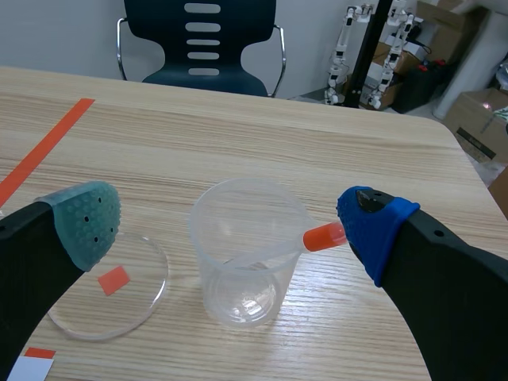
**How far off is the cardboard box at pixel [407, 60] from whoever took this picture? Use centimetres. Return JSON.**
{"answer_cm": 188.2}

